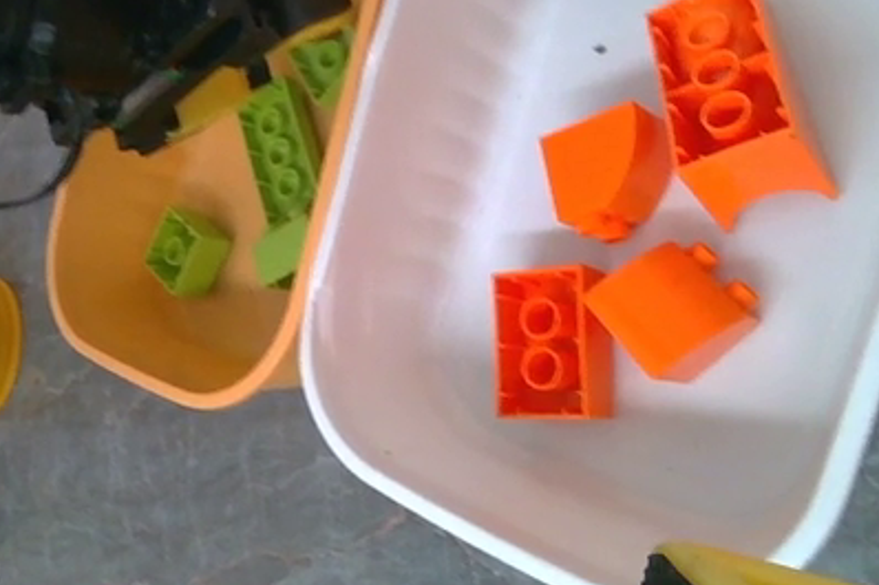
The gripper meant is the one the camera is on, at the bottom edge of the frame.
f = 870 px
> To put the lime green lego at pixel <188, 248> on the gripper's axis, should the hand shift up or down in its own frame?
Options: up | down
down
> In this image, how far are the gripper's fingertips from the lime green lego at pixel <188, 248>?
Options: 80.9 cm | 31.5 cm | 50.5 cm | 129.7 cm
31.5 cm
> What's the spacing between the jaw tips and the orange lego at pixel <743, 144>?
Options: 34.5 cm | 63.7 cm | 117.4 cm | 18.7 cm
18.7 cm
